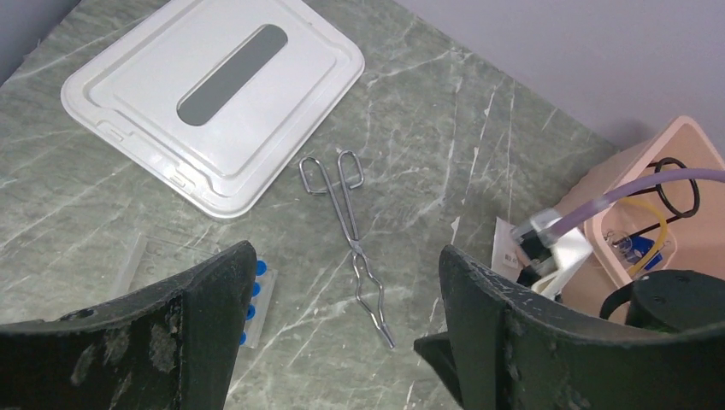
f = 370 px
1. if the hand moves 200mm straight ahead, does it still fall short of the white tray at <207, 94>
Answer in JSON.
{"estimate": true}
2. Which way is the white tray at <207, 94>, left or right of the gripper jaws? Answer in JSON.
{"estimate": "left"}
